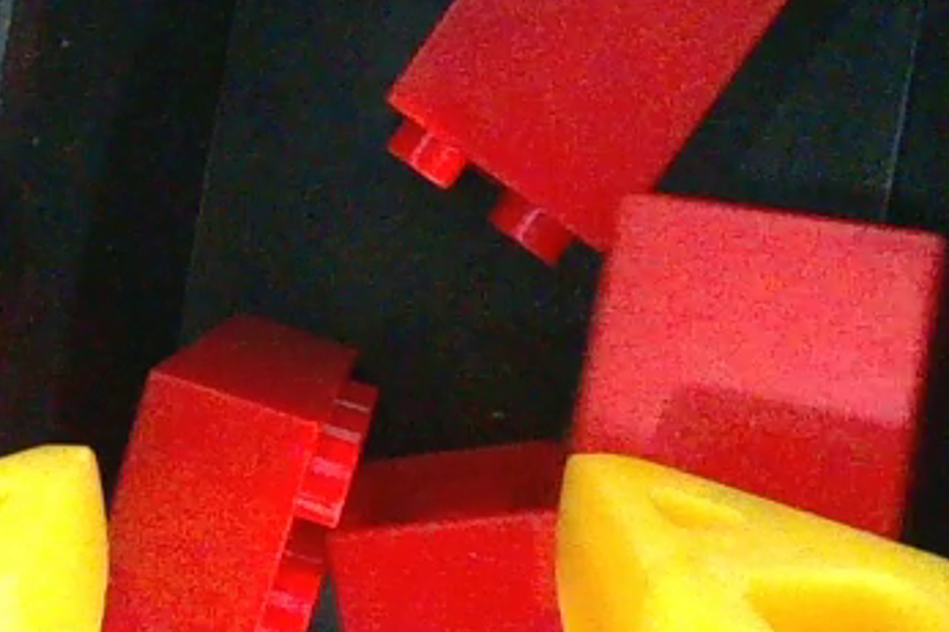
Reading the photo row by row from the bottom, which of the glossy red brick at (758, 337) or the red lego at (608, 17) would you reach first? Answer: the glossy red brick
Which way could the red lego at (608, 17) slide in the image and risk hitting the glossy red brick at (758, 337), left or right? Answer: right
To approach the red lego at (608, 17) from the side facing the glossy red brick at (758, 337), do I come in from the right or left, in the camera view? Answer: right
Cutting away the image from the bottom up, is the red lego at (608, 17) gone before the glossy red brick at (758, 337)? Answer: no
